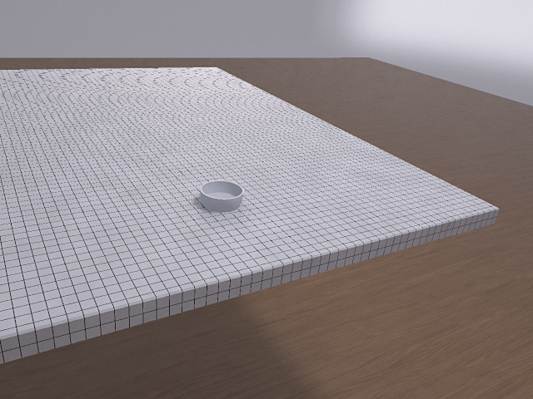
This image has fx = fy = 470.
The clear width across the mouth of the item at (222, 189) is 5.6 cm.
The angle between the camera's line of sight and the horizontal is 26 degrees.
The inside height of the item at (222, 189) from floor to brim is 1.7 cm.
